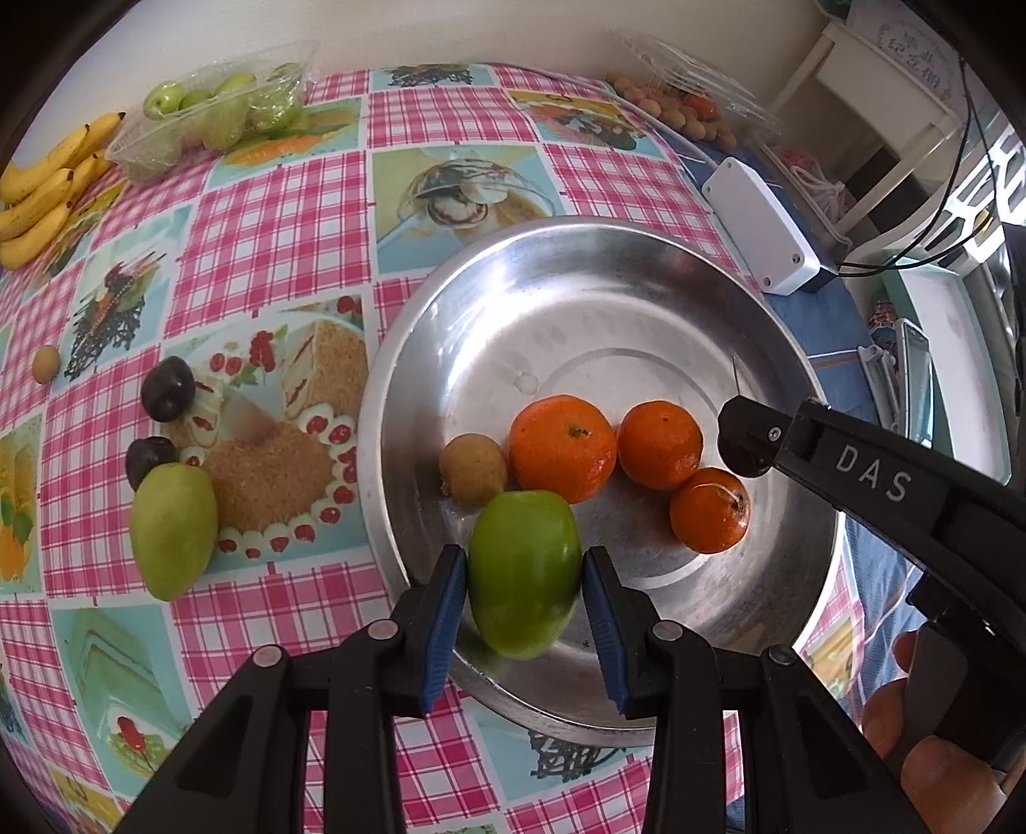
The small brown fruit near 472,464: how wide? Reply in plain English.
About 2.4 centimetres across.
